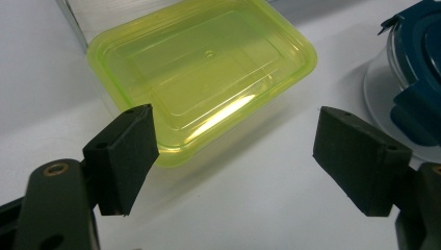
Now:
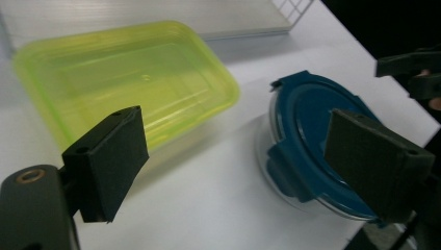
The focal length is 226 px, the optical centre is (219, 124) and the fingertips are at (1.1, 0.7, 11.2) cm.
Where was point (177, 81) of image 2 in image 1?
[241, 54]
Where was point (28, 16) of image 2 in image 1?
[94, 10]
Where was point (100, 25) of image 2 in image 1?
[156, 6]
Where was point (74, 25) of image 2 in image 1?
[133, 11]
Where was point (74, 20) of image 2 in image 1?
[132, 6]
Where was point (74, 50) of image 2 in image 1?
[137, 35]
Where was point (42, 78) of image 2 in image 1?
[113, 69]
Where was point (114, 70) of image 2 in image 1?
[177, 50]
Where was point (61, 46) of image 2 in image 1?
[125, 33]
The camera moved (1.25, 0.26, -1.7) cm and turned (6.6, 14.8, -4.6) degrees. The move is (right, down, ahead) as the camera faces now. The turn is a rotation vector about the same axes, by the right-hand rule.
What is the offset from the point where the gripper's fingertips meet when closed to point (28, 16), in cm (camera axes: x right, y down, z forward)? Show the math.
Same point in image 1: (94, 10)
Lens distortion: small
Corrected for the turn = (94, 10) rotated by (-6.6, -14.8, 4.6) degrees = (25, 9)
Parallax in y = 9 - 16 = -7 px, too small to triangulate
Estimated depth ~ 20.4 cm
Right of the camera ~ -17.4 cm
Down from the camera ~ -9.9 cm
Offset = (right, down, depth) - fingertips = (-17.4, -9.9, 20.4) - (1.1, 0.7, 11.2) = (-18.5, -10.6, 9.2) cm
If I closed now, would that point be between the fingertips? no
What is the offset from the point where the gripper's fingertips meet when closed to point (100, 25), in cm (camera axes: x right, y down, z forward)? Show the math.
Same point in image 1: (156, 6)
Lens distortion: small
Corrected for the turn = (156, 6) rotated by (-6.6, -14.8, 4.6) degrees = (102, 20)
Parallax in y = 20 - 25 = -5 px, too small to triangulate
Estimated depth ~ 23.1 cm
Right of the camera ~ -12.3 cm
Down from the camera ~ -10.2 cm
Offset = (right, down, depth) - fingertips = (-12.3, -10.2, 23.1) - (1.1, 0.7, 11.2) = (-13.4, -10.9, 11.9) cm
If I closed now, would that point be between the fingertips? no
